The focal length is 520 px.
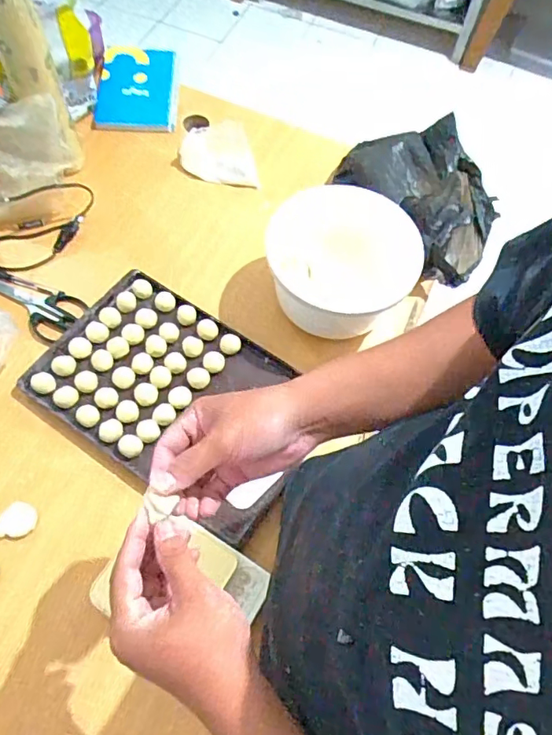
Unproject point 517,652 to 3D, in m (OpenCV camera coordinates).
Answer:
(0.089, 0.105, 0.190)

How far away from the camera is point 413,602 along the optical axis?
0.239 meters

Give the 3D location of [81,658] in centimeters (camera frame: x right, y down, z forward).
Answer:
(-21.8, 32.6, 57.8)

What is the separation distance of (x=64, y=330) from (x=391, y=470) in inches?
23.82

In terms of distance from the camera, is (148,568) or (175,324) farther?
(175,324)

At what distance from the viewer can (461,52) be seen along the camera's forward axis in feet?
7.126

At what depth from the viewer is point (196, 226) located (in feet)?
2.871

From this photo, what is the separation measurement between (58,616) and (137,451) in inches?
8.08

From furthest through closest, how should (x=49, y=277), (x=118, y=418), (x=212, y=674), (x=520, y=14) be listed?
(x=520, y=14)
(x=49, y=277)
(x=118, y=418)
(x=212, y=674)

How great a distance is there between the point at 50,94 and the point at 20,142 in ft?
0.285

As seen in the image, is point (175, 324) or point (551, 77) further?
point (551, 77)

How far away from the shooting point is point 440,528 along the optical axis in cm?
24.1

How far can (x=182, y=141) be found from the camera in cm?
93.1

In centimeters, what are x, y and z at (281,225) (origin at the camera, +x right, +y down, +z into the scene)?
(0.7, -20.2, 73.5)

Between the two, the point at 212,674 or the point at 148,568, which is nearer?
the point at 212,674

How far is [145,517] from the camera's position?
37.4 cm

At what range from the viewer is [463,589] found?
22.3 centimetres

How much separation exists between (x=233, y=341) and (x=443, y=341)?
1.295 feet

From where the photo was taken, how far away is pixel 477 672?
202 millimetres

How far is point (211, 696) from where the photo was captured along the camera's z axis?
1.029 ft

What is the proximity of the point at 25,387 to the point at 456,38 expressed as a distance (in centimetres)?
222.9

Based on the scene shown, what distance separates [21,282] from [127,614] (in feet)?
2.018

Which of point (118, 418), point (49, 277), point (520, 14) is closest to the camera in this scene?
point (118, 418)
